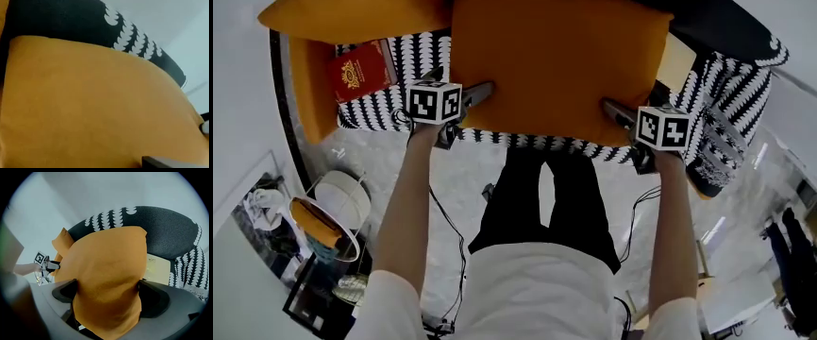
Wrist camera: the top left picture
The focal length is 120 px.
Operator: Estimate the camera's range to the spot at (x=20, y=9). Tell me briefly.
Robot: Close to 183 mm.
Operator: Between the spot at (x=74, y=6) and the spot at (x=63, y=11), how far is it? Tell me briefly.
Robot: Best guess: 30 mm.
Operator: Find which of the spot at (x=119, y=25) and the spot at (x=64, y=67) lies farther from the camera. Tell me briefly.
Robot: The spot at (x=119, y=25), by depth.
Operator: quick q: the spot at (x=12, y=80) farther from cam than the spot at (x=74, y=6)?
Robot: No
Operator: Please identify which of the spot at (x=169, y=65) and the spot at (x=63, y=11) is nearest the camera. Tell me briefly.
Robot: Going with the spot at (x=63, y=11).
